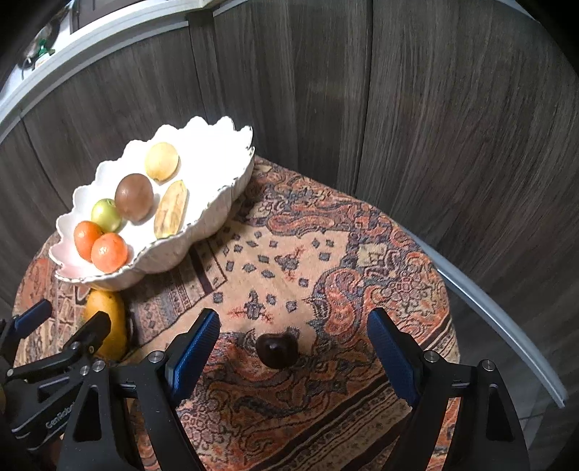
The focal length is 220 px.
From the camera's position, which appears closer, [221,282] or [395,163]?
[221,282]

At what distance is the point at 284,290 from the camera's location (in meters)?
0.175

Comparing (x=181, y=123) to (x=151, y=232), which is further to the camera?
(x=181, y=123)

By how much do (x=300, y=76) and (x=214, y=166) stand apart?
0.171 metres

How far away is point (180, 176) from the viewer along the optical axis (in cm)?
28.8

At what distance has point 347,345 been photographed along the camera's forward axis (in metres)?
0.150

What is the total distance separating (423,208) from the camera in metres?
0.231

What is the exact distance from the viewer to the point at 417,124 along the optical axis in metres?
0.174

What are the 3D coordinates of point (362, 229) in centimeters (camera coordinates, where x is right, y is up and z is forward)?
(6.8, 2.0, 21.2)

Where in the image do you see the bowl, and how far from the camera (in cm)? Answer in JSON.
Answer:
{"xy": [202, 224], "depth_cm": 16.1}

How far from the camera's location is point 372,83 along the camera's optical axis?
7.03 inches

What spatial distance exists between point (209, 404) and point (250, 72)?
17.79 inches

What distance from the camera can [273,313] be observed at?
16.5cm

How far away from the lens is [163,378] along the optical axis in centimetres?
6.3

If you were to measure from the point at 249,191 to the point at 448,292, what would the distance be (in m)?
0.296

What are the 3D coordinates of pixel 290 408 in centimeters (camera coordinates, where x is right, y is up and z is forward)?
(-0.2, -10.7, 12.4)

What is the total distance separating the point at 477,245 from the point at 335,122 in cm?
22.9

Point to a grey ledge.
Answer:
(506, 326)

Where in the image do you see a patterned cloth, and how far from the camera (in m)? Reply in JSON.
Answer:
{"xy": [325, 253], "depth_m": 0.198}
